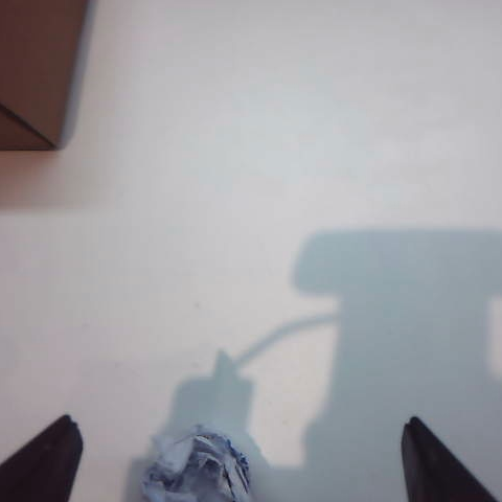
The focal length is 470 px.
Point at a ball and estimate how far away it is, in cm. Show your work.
Pixel: (200, 464)
Edge pixels: (150, 463), (248, 463)
Span in pixels = 248 − 150 = 98 px
Physical span ≈ 3.3 cm
Distance = focal length × physical span / span in pixels = 470 × 3.3 / 98 = 15.8 cm
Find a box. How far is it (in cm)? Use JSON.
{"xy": [10, 73], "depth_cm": 18.3}
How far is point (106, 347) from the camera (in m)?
0.20
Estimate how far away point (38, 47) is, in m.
0.20
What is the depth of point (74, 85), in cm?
22.7
